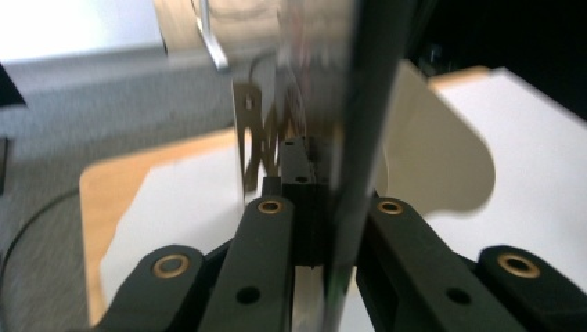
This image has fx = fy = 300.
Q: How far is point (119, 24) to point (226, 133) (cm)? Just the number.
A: 136
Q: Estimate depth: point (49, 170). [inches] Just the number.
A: 43
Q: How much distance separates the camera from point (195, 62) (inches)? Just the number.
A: 63
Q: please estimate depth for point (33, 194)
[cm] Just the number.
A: 103
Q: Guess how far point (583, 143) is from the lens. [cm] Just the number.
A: 51
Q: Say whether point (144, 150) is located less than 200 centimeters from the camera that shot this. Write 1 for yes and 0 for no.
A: 1
